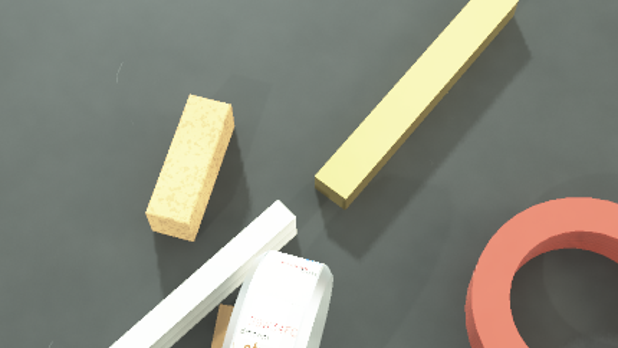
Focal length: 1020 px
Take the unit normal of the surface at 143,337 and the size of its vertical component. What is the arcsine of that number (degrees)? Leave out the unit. 90
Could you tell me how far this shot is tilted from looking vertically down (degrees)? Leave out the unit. 25
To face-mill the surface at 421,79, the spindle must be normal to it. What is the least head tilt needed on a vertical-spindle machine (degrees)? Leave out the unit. 0
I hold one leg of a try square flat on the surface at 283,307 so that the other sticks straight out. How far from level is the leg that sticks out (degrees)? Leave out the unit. 81
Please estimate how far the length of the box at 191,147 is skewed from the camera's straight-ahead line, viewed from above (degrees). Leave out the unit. 17
